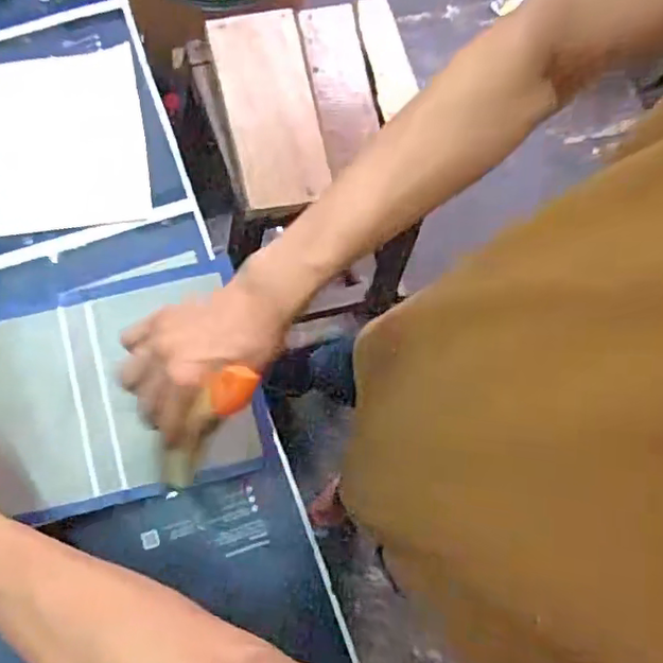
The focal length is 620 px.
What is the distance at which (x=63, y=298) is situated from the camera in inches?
23.11

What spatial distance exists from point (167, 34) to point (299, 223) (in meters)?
0.851

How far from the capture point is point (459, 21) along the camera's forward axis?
194.8 cm

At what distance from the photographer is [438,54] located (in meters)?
1.920

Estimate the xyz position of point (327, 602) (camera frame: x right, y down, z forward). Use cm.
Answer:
(-0.8, 26.8, 61.8)

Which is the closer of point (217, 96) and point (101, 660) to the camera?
point (101, 660)

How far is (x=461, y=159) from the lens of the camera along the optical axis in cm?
42.5

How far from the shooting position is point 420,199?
429 mm

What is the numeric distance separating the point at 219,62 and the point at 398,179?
0.669m

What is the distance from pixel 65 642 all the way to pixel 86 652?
0.017 metres

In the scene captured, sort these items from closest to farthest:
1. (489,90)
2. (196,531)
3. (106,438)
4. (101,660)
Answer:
(101,660), (489,90), (106,438), (196,531)

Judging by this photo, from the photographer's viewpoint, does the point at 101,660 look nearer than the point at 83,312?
Yes

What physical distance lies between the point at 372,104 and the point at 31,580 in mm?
858

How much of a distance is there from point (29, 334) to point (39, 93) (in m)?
0.348

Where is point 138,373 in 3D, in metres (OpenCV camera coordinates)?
(-0.139, 0.030, 0.425)

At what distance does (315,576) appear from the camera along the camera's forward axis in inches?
24.80

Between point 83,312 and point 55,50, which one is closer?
point 83,312

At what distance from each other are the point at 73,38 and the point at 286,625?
2.390 ft

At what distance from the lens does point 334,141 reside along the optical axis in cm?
97.9

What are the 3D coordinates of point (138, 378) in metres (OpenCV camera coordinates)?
(-0.139, 0.033, 0.425)

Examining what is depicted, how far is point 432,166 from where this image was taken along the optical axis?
41.9 centimetres

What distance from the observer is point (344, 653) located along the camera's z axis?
0.591 metres

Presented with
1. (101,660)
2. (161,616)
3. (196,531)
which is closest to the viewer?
(101,660)
